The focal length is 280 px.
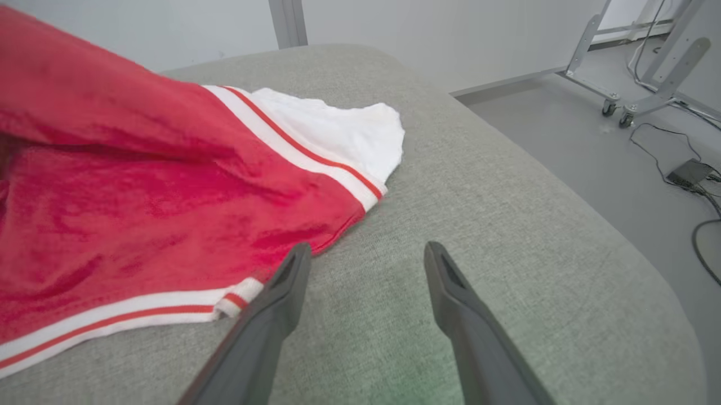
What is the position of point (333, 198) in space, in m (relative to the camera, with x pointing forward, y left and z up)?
(0.163, 0.015, 0.001)

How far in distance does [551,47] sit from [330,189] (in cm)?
114.5

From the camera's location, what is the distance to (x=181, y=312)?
128 millimetres

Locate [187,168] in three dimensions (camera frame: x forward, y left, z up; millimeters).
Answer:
(173, 107, 21)

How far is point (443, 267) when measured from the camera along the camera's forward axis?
0.299 ft

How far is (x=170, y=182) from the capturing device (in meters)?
0.165

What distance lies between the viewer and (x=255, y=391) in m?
0.063

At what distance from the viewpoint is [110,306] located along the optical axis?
0.420ft

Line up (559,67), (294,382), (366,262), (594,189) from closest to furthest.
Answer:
1. (294,382)
2. (366,262)
3. (594,189)
4. (559,67)

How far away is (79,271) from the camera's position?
133mm

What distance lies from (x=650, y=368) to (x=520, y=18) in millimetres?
962

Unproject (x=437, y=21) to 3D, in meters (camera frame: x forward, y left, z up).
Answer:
(0.686, -0.197, 0.452)

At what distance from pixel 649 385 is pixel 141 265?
0.260m

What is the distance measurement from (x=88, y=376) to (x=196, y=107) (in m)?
0.146

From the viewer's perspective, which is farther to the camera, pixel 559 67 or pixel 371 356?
pixel 559 67

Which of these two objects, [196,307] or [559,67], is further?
[559,67]

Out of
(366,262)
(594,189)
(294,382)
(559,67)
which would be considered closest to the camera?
(294,382)

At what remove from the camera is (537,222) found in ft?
0.599

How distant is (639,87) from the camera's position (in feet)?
3.462

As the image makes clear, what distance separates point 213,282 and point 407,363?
0.101 metres

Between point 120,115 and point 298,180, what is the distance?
4.12 inches

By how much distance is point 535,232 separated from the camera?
0.581 feet

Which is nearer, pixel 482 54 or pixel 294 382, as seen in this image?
pixel 294 382
